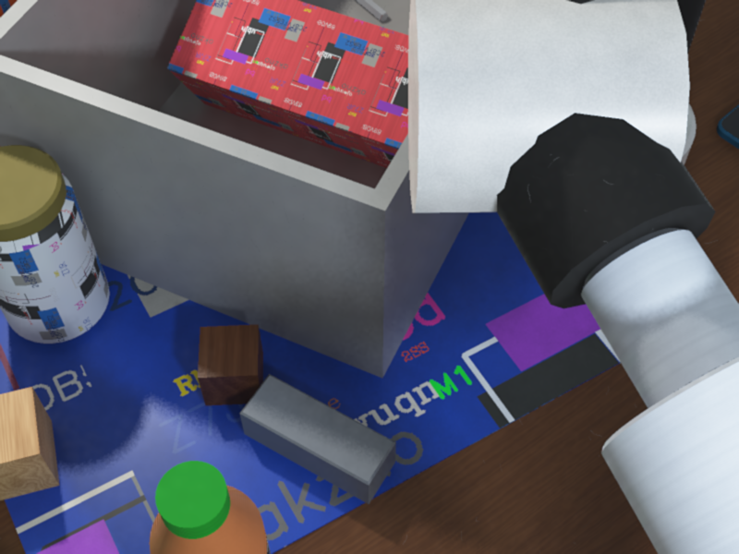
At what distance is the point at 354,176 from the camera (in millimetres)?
741

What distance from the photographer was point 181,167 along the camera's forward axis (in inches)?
22.11

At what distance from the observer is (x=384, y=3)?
84.7 cm

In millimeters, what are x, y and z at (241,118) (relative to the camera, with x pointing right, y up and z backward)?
(-96, 119, -774)

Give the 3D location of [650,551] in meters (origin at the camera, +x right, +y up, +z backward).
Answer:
(0.161, -0.157, -0.586)

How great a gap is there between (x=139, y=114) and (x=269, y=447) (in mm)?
212

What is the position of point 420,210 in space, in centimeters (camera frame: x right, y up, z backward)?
(1.8, 2.4, -36.9)

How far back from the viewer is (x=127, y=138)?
0.563 metres

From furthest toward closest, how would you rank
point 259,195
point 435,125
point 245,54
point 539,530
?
1. point 245,54
2. point 539,530
3. point 259,195
4. point 435,125

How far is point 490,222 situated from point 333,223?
21.0 centimetres

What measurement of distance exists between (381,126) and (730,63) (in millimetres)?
318

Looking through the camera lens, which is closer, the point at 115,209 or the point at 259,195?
the point at 259,195

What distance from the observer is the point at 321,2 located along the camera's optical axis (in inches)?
33.40

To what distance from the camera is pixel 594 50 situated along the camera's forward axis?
0.338 metres

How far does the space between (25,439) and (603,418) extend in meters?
0.343

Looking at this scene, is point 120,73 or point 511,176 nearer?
point 511,176

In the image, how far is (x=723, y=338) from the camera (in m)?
0.318

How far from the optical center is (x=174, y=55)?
2.334ft

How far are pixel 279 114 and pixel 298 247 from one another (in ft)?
0.558

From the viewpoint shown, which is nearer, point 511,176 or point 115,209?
point 511,176

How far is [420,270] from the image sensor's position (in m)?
0.642

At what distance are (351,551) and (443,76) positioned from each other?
337 mm

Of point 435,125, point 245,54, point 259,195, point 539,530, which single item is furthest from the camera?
point 245,54
